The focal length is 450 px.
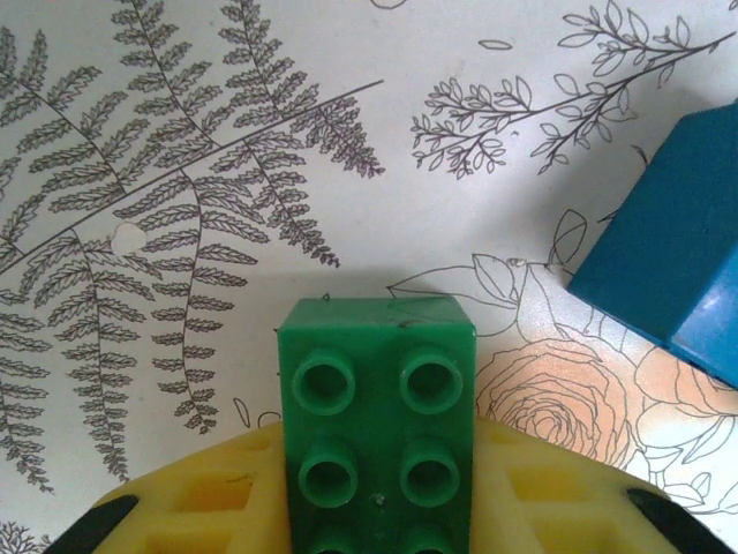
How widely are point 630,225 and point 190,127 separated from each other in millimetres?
82

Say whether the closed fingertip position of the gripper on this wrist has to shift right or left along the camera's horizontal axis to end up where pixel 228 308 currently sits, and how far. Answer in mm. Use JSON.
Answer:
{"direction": "left", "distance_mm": 31}

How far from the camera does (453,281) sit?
0.290 ft

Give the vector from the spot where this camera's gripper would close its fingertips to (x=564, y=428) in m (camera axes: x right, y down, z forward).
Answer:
(0.039, -0.003, 0.000)

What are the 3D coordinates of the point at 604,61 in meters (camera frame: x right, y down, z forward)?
(0.042, -0.039, 0.080)

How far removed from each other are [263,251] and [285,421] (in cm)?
3.3

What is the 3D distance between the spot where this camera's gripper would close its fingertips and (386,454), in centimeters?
1.9

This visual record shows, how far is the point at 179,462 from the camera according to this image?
7.3cm

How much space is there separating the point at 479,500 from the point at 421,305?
0.03 meters

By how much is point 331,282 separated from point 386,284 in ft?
0.04

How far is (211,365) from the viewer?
0.09m

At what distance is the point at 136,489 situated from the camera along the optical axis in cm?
6.5

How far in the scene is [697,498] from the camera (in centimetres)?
9.7

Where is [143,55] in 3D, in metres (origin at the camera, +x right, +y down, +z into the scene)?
(-0.042, -0.040, 0.081)

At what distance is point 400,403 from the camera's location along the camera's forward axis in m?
0.07

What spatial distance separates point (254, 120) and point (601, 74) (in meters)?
0.06

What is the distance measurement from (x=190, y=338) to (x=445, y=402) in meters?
0.05

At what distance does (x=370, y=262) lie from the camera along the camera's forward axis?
0.288ft

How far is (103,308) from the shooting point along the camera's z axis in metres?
0.09

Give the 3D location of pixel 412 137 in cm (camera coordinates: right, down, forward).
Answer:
(0.7, -2.6, 8.3)

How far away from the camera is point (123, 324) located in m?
0.09
